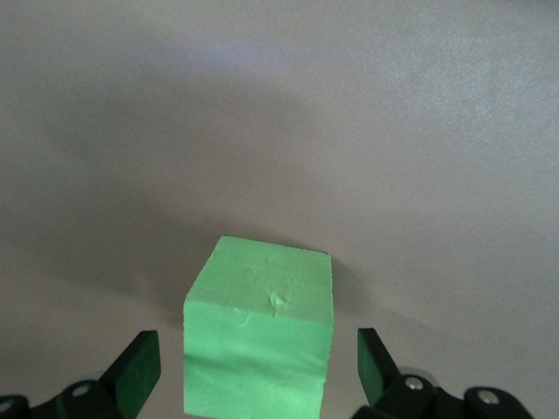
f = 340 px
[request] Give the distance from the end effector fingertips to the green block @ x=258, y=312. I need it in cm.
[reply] Measured at the fingertips, my distance to the green block @ x=258, y=312 is 4.5cm.
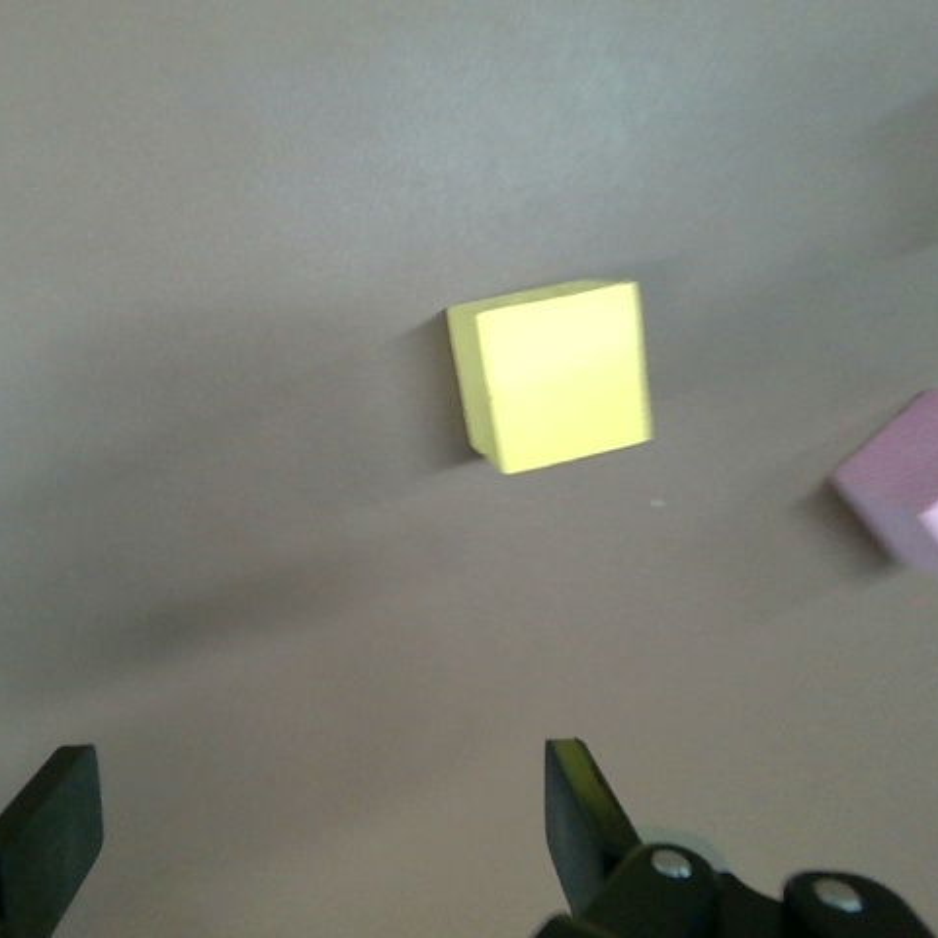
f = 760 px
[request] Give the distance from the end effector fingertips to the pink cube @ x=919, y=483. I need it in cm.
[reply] Measured at the fingertips, my distance to the pink cube @ x=919, y=483 is 29.4cm.
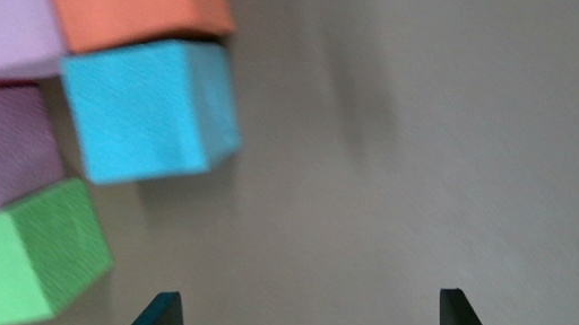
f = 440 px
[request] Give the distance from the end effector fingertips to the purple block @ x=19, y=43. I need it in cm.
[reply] Measured at the fingertips, my distance to the purple block @ x=19, y=43 is 17.2cm.
